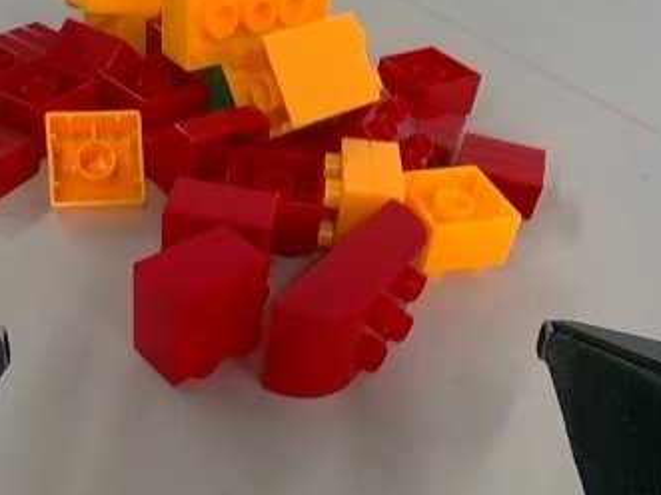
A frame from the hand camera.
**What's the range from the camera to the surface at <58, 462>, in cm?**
17.5 cm.

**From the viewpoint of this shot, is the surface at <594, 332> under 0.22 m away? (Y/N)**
Y.

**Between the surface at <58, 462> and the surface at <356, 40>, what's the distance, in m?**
0.151 m.

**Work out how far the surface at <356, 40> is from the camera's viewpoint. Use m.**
0.247 m.

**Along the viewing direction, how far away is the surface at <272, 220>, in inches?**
8.2 in.

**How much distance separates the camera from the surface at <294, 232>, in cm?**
22.6 cm.

